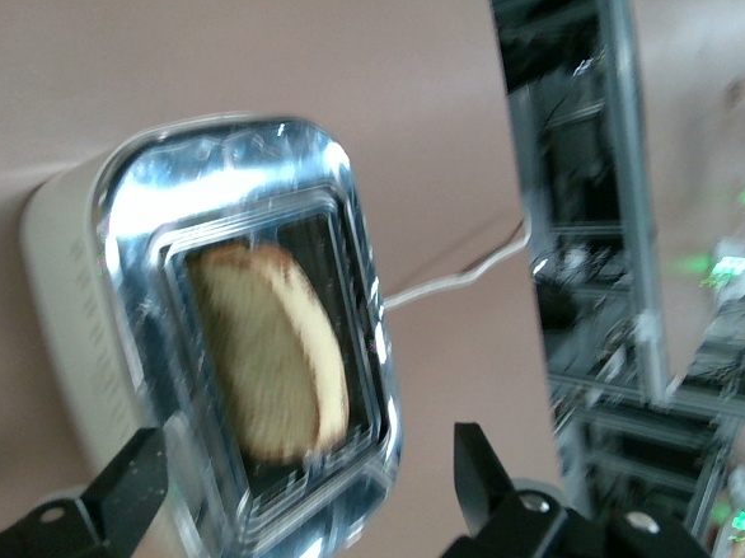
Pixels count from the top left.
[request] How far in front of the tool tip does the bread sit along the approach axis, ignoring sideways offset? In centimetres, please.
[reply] 6.7
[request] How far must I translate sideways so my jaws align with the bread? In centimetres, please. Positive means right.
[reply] -2.3
